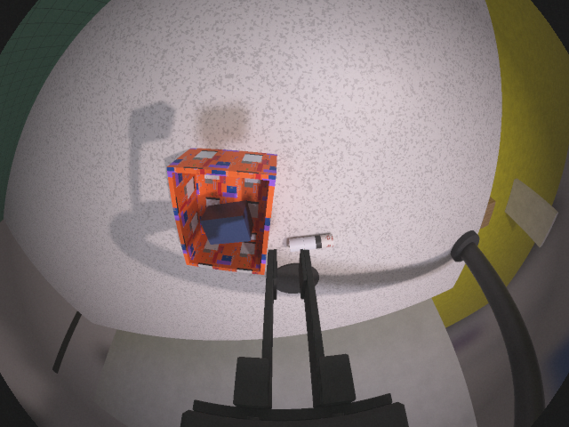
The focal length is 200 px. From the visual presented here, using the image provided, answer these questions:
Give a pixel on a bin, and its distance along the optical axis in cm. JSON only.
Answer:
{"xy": [222, 191], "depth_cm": 27.4}

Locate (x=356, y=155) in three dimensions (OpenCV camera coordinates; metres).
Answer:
(0.095, -0.077, 0.250)

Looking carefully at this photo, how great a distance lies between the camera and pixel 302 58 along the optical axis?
18.2cm

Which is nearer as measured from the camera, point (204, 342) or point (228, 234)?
point (228, 234)

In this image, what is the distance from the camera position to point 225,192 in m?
0.275

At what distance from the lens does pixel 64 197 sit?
264 millimetres

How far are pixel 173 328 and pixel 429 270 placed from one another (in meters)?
0.830

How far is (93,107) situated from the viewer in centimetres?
18.2

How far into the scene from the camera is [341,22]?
0.502 ft

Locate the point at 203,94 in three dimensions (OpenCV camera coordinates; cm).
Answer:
(-9.8, -14.3, 20.1)

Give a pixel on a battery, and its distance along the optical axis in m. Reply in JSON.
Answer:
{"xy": [311, 243], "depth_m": 0.310}

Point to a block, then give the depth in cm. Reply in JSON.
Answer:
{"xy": [228, 222], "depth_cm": 25.7}

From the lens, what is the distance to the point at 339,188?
0.278 meters

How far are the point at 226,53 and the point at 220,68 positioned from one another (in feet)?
0.062

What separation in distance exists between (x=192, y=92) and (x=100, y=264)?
1.734 ft

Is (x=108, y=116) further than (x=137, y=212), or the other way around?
(x=137, y=212)

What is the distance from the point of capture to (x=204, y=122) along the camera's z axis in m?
0.221

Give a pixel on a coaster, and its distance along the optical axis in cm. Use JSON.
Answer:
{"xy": [291, 278], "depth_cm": 38.2}

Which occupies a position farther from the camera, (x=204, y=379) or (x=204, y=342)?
(x=204, y=342)

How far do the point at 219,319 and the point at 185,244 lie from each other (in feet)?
1.213

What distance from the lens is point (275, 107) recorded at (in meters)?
0.216
